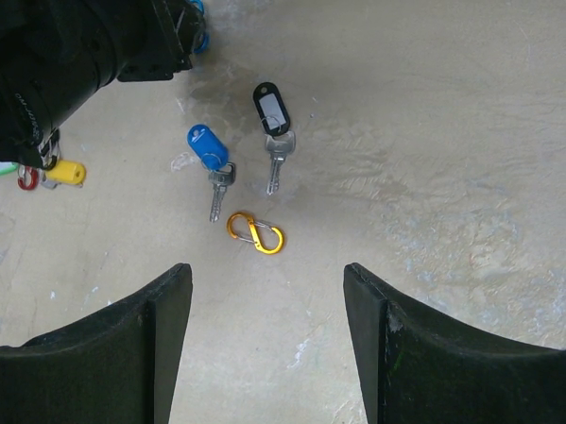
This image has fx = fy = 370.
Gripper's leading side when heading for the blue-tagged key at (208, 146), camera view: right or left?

left

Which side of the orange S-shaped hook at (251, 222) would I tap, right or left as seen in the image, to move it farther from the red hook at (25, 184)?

left

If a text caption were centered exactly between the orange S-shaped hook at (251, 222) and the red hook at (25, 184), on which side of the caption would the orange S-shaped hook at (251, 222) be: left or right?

right

